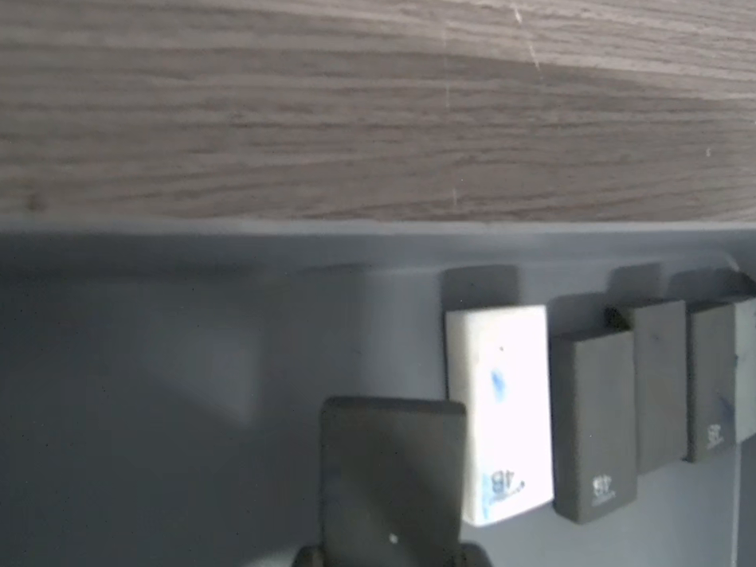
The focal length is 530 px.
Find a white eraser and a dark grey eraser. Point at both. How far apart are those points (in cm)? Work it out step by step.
White eraser: at (496, 341), depth ≈ 11.8 cm
Dark grey eraser: at (592, 381), depth ≈ 13.9 cm
Difference in the image plane ≈ 3.2 cm
Depth difference = 13.9 − 11.8 = 2.1 cm
Distance = √(difference in the image plane² + depth difference²) = √(3.2² + 2.1²) = 3.8 cm
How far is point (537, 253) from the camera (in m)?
0.13
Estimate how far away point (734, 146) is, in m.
0.19
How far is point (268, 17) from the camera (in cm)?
10.0
